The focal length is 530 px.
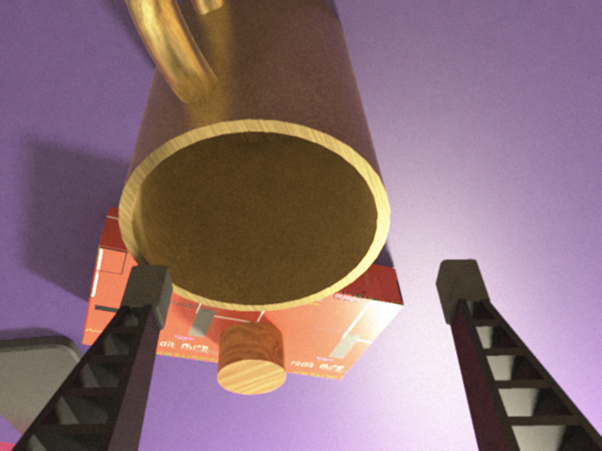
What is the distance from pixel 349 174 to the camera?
171 mm

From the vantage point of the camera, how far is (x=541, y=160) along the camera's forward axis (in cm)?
23.8

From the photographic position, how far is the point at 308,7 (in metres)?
0.164

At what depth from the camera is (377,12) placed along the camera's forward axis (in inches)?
7.30

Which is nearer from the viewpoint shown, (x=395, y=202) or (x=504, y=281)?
(x=395, y=202)

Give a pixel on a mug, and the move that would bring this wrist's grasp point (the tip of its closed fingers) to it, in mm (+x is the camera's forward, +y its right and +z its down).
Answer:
(252, 186), offset (53, -19, -28)

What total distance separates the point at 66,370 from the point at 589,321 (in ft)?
1.079

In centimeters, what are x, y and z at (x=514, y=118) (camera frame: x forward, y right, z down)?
(22.1, 8.9, -4.5)

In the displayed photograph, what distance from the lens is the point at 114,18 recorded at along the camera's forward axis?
0.181 m

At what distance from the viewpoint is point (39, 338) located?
308 millimetres

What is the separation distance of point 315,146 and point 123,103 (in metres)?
0.076

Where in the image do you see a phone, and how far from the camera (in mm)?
(33,375), 324 mm

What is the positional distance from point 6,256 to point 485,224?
239 mm

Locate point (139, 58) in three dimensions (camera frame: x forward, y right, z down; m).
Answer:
(0.192, -0.059, -0.061)

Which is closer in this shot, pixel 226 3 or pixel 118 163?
pixel 226 3

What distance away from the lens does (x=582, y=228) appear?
27.3 cm

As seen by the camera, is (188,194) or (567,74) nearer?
(188,194)

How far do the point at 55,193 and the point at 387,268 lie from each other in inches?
6.57

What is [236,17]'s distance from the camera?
148 mm

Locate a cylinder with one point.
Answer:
[251, 358]
